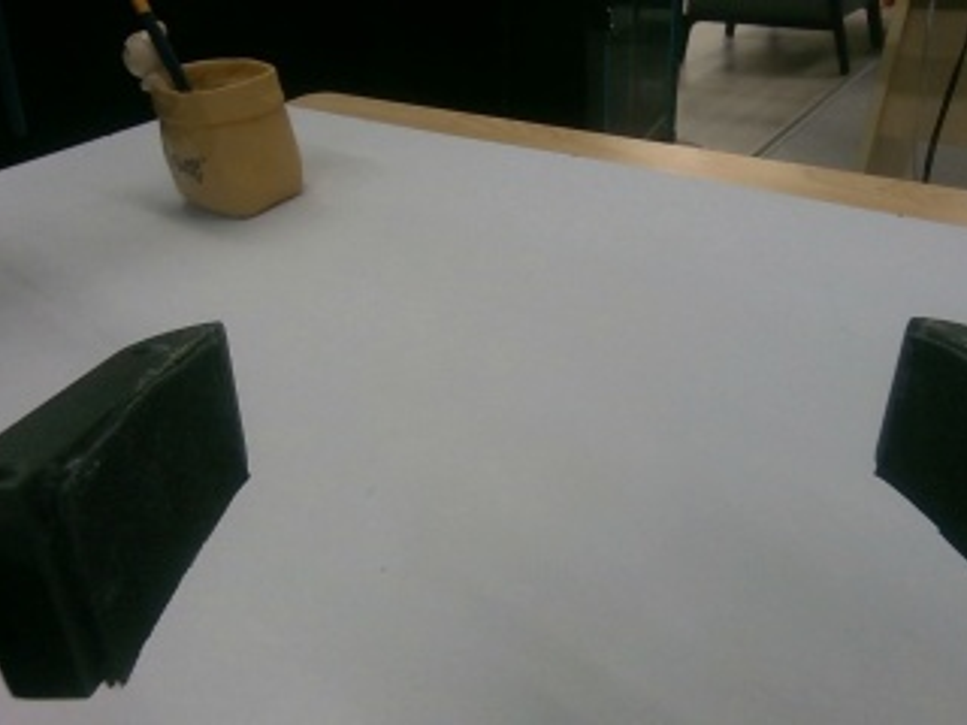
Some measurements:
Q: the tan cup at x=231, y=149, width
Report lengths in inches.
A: 2.9 in
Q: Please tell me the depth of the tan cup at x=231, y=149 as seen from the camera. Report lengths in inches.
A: 15.0 in
